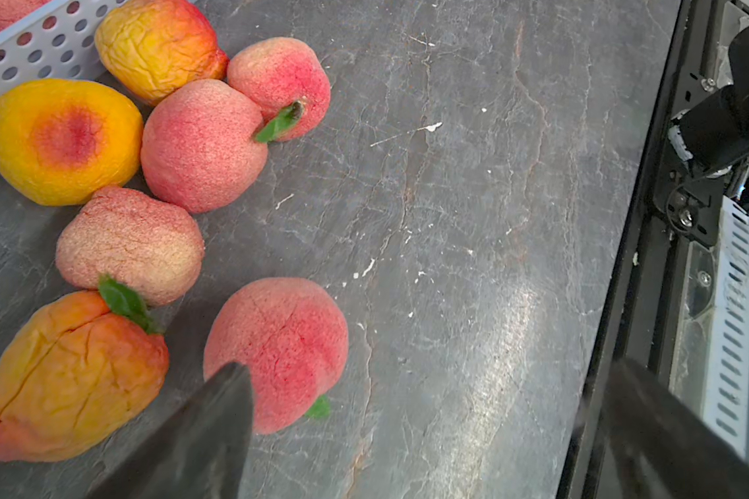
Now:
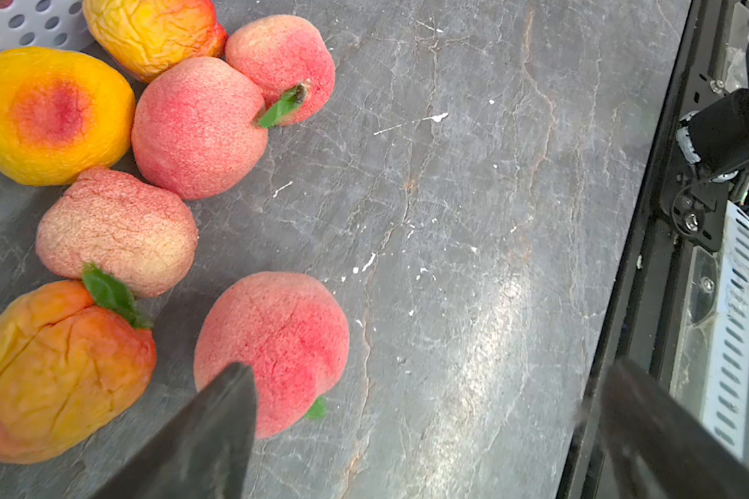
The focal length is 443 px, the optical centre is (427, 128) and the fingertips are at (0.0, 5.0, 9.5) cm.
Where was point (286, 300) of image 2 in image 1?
[287, 302]
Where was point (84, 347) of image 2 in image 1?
[101, 350]
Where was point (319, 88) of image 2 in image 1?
[315, 104]
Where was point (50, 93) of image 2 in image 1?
[66, 120]
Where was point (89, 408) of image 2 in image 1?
[108, 407]
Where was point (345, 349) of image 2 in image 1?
[344, 347]
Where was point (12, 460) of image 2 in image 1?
[39, 458]
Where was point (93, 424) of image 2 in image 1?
[112, 423]
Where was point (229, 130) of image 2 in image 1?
[228, 145]
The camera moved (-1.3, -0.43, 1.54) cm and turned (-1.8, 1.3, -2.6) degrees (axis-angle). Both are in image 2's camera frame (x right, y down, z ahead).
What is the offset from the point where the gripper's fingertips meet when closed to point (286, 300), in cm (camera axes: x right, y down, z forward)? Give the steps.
In image 1: (287, 302)
Lens distortion: small, but non-square pixels can throw off triangulation
Depth by eye ≈ 20.7 cm
Right of the camera ≈ -6.6 cm
Down from the camera ≈ 7.5 cm
From the fingertips = (right, down, depth) − fingertips = (-6.6, 7.5, 20.7) − (0.0, 5.0, 9.5) = (-6.6, 2.5, 11.2) cm
Between the fingers? no
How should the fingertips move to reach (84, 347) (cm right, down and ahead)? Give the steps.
In image 1: (101, 350)
Lens distortion: small
Without the rotation = (101, 350) rotated by (1.8, -1.3, 2.6) degrees = (81, 321)
Shift in y = 321 − 347 = -26 px
Pixels from centre = 321 − 128 = 193 px
Depth = (focal length × move down − pixels from centre × move ahead) / shift = (443 × (-0.43) − 193 × 1.54) / (-26) = (-190.49 − 297.22) / (-26) = -487.71 / (-26) = 18.8 cm
Right of the camera ≈ -14.6 cm
Down from the camera ≈ 8.7 cm
From the fingertips = (right, down, depth) − fingertips = (-14.6, 8.7, 18.8) − (0.0, 5.0, 9.5) = (-14.6, 3.7, 9.3) cm
Between the fingers? no
